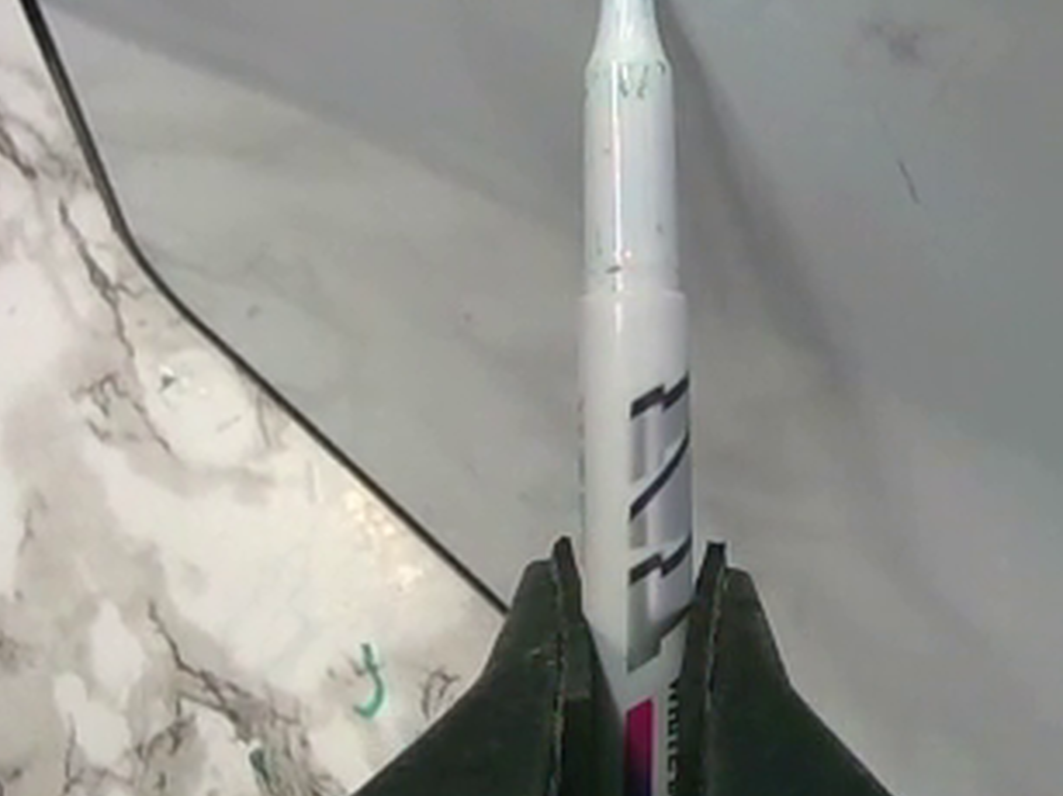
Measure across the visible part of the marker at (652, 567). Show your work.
Physical size ≈ 1.0 cm
Edges: (583, 567), (694, 567)
Apparent size = 694 - 583 = 111 px
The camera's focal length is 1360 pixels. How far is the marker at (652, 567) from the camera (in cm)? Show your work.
Distance from the camera = focal length × physical size / apparent size = 1360 × 1.0 / 111 = 12.3 cm
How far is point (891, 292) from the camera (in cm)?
14.0
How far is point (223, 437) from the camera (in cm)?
35.8
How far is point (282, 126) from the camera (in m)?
0.22
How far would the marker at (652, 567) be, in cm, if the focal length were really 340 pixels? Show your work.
Distance from the camera = focal length × physical size / apparent size = 340 × 1.0 / 111 = 3.1 cm
